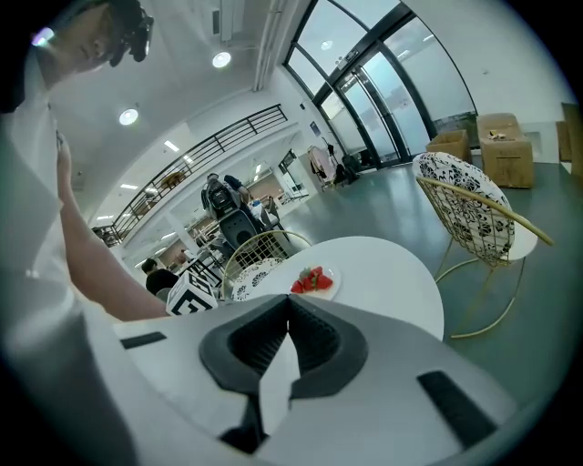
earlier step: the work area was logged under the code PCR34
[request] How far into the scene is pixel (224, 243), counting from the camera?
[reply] 2.01m
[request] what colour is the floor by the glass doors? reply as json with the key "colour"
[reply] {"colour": "grey-green"}
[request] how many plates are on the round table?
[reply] just one
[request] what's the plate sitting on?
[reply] the round white table
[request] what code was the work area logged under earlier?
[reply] it was logged under PCR34.
